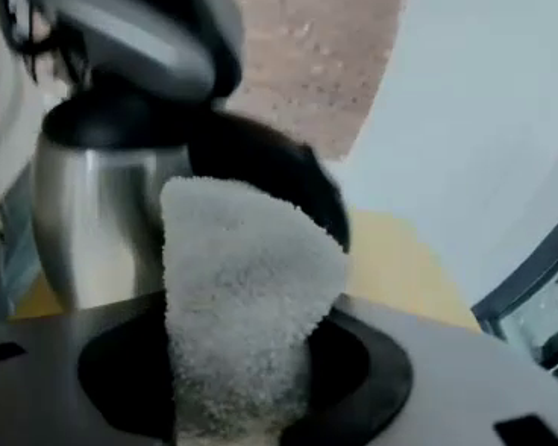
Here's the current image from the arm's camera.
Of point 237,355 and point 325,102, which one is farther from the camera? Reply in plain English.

The farther one is point 325,102.

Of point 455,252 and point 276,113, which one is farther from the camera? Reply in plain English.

The farther one is point 276,113.

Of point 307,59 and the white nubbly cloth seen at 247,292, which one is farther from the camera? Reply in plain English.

The farther one is point 307,59.

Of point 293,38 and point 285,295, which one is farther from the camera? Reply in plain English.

The farther one is point 293,38.

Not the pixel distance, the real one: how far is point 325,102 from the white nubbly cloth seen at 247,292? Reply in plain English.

~142.1 cm

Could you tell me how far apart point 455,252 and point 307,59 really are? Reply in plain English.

That's roughly 114.6 cm.

